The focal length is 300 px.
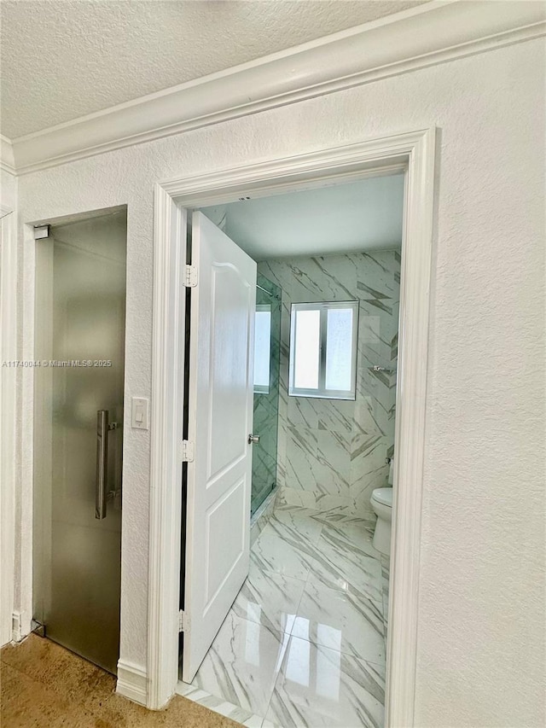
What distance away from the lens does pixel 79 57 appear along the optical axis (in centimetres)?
101

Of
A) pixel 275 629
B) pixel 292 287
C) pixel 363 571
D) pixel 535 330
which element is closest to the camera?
pixel 535 330

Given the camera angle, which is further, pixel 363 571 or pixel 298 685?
pixel 363 571

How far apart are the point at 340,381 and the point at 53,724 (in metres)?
2.65

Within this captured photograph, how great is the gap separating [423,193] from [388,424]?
225 cm

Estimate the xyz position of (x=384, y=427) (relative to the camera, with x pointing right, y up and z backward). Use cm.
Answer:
(103, -58, -278)

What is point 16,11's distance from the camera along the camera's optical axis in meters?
0.87

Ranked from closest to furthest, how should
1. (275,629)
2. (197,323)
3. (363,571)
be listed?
(197,323) < (275,629) < (363,571)

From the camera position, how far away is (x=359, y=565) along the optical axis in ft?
7.11

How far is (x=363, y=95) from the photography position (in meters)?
0.96

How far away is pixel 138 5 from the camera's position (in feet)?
2.79

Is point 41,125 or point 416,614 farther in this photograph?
point 41,125

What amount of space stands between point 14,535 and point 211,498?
105 centimetres

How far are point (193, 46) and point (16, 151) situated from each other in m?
1.08

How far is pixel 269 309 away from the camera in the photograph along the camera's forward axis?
277 centimetres

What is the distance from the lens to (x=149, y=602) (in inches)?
48.2

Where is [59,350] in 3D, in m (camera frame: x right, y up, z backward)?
(-1.06, 0.07, -1.50)

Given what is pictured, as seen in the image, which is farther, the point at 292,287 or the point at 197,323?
the point at 292,287

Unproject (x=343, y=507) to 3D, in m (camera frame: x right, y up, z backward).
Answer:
(0.68, -1.38, -2.91)

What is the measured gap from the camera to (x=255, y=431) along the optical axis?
253 cm

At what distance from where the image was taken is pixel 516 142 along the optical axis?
83 centimetres

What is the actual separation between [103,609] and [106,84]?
219 cm

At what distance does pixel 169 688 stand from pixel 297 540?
1.36 metres
